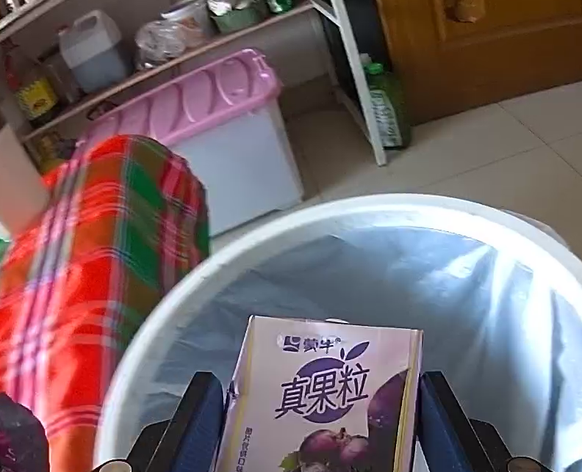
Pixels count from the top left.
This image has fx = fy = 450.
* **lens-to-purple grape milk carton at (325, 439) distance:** 10 cm
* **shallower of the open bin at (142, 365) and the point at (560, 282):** the point at (560, 282)
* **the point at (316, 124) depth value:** 136 cm
